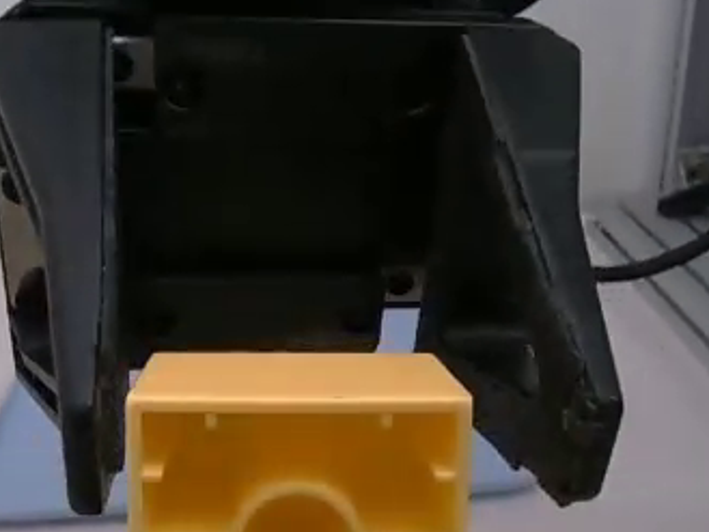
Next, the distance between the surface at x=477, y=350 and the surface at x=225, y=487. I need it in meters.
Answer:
0.070 m
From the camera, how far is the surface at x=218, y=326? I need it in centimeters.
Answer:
16.4 cm
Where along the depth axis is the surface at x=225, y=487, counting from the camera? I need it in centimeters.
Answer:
7.5 cm
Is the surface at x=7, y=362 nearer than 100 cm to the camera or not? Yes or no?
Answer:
yes
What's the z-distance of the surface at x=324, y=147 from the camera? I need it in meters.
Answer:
0.156 m
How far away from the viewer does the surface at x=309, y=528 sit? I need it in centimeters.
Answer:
7.7 cm
